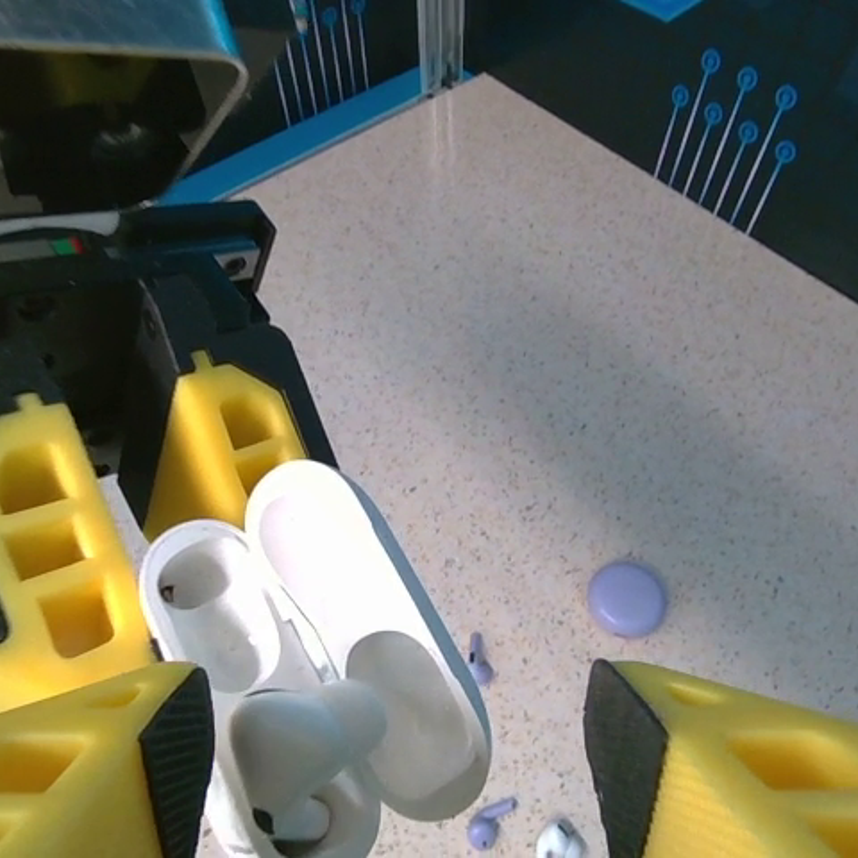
- From the camera's view, the seated earbud at (x=306, y=742) is not on which side of the flat round purple disc: left or right?
1) right 2) left
- 1
- With the camera turned upside down around its lens axis, which side of the seated earbud at (x=306, y=742) would the flat round purple disc be on, left or right?
1) right 2) left
- 2
